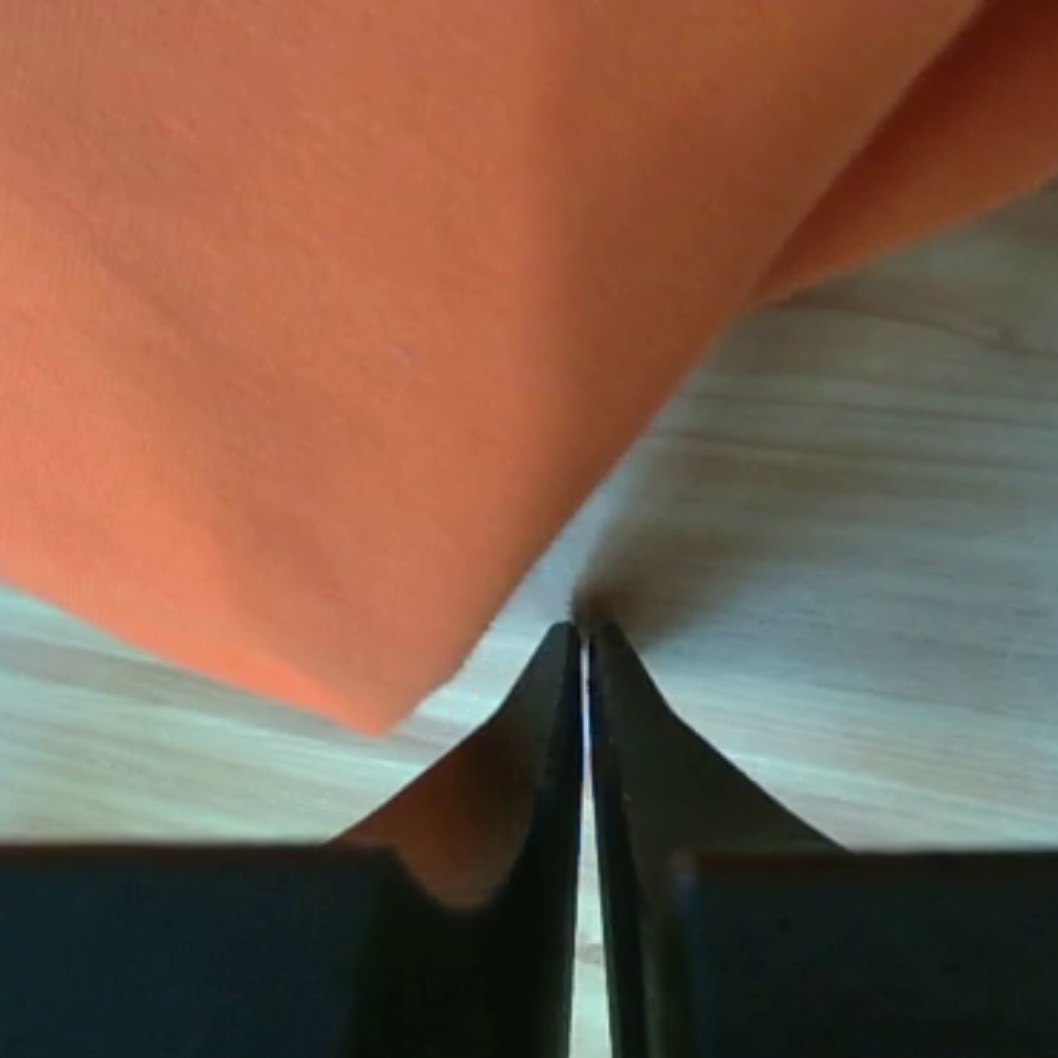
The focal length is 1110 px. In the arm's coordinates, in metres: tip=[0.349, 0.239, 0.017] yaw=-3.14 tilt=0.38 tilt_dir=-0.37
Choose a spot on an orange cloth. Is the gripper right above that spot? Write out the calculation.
Orange cloth: pixel (218, 218)
Going straight down, the gripper lands at: (593, 642)
Offset right in the image ≈ -0.017 m
Offset up in the image ≈ 0.076 m
Image right, in the arm's axes = (cos(yaw), sin(yaw)) = (cos(-3.14), sin(-3.14)) = (-1.000, -0.002)
Image up, in the arm's axes = (-sin(yaw), cos(yaw)) = (0.002, -1.000)
Move = offset right * image right + offset up * image up = -0.017 * (-1.000, -0.002) + 0.076 * (0.002, -1.000) = (0.017, -0.076) m
Target = tip + move = (0.349, 0.239) + (0.017, -0.076) = (0.366, 0.163) m
Length of the move = sqrt(0.017^2 + (-0.076)^2) = 0.078 m
Lined up (within 0.02 m)? 0.078 >= 0.02, so no
